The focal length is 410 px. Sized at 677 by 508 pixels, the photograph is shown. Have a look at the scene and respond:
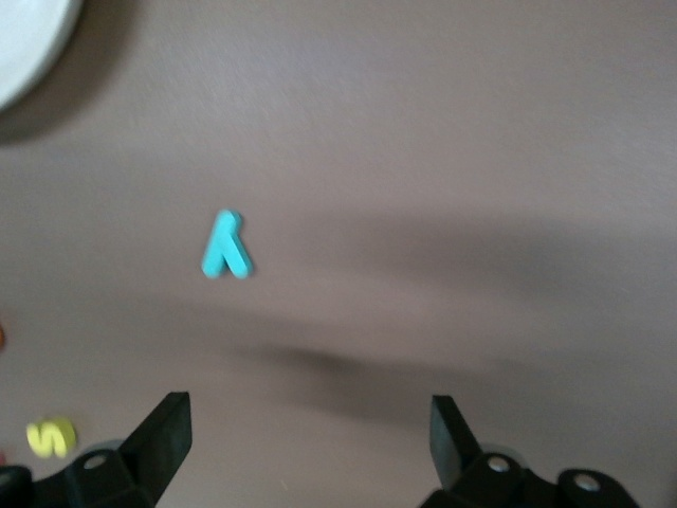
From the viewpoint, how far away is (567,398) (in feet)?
0.68

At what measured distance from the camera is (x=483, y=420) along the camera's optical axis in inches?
8.50

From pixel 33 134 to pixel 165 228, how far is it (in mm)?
84

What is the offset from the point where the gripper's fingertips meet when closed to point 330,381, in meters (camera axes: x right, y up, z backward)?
(0.005, -0.008, -0.057)

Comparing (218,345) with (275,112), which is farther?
(218,345)

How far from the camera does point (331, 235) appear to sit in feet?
0.67

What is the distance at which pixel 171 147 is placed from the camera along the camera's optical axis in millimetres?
205

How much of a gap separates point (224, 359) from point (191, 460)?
72 millimetres

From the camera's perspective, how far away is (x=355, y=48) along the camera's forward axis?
0.608ft

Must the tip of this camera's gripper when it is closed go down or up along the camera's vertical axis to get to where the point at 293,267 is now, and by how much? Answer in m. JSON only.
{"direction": "up", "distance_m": 0.054}

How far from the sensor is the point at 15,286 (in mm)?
232

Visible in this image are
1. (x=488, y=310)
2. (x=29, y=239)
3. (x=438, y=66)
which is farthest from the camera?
(x=29, y=239)

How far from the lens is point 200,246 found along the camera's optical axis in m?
0.21

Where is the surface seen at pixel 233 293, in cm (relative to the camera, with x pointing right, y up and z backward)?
(-5.7, -2.0, -21.7)

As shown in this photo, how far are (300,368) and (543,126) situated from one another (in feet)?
0.55

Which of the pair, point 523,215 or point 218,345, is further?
point 218,345

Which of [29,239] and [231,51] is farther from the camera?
[29,239]

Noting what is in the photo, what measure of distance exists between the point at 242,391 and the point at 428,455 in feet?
0.36

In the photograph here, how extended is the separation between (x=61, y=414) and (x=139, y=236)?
12.7 cm

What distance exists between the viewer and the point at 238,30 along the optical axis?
189 mm

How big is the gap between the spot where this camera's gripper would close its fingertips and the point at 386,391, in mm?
66

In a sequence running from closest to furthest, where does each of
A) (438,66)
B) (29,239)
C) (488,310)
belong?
(438,66), (488,310), (29,239)

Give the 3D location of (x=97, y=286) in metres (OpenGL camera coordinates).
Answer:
(-0.135, -0.017, -0.226)

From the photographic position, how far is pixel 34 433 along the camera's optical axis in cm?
24.7

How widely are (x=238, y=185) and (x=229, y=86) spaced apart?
1.86 inches

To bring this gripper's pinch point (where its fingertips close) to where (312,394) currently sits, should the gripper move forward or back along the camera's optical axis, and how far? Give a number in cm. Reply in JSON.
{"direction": "forward", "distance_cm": 6.0}

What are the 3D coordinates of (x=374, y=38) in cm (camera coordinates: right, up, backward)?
(1.5, 9.8, -18.4)
